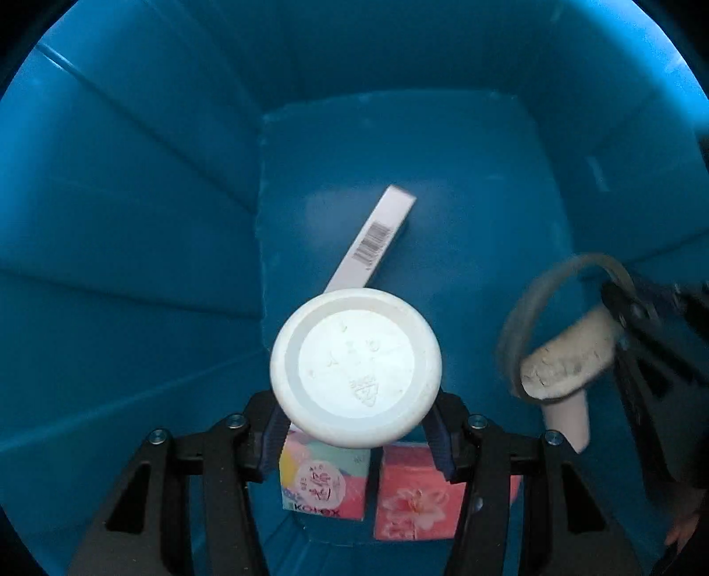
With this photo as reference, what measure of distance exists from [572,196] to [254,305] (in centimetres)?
30.4

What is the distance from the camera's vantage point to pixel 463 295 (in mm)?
196

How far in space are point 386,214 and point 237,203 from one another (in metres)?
0.126

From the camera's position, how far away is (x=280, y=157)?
21.9 centimetres

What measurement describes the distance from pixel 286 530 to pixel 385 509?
11.8 cm

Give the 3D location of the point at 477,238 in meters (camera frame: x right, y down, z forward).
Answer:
(0.097, -0.048, 0.197)

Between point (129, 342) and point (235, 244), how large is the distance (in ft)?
0.393

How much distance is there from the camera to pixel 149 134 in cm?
10.7

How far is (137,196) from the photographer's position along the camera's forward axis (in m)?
0.107

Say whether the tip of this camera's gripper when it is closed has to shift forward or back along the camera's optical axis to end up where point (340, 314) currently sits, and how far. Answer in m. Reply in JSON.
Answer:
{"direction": "back", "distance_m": 0.044}

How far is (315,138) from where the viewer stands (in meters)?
0.216

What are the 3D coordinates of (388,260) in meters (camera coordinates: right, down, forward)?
(0.026, -0.030, 0.204)

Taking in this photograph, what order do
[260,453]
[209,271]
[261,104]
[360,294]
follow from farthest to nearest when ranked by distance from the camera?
[261,104] > [209,271] > [360,294] > [260,453]

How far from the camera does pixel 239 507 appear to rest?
4.3cm

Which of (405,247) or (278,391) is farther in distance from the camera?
(405,247)

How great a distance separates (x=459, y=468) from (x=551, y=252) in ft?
0.685

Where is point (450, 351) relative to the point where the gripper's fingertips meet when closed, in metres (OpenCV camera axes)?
(0.073, 0.004, 0.065)

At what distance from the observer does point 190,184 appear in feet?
0.495

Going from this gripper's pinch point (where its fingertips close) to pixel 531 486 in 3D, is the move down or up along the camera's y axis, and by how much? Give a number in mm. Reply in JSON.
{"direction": "down", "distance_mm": 22}

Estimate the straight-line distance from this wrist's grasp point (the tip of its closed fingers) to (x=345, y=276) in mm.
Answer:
63

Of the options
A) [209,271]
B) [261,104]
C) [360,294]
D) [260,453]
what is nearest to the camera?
[260,453]

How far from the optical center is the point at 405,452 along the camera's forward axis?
7.09 inches

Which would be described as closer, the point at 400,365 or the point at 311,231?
the point at 400,365

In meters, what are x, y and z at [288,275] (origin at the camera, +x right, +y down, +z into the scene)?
(-0.052, -0.020, 0.213)

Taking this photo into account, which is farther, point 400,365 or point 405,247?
point 405,247

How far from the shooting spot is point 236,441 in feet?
0.223

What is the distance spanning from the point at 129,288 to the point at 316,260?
0.457 feet
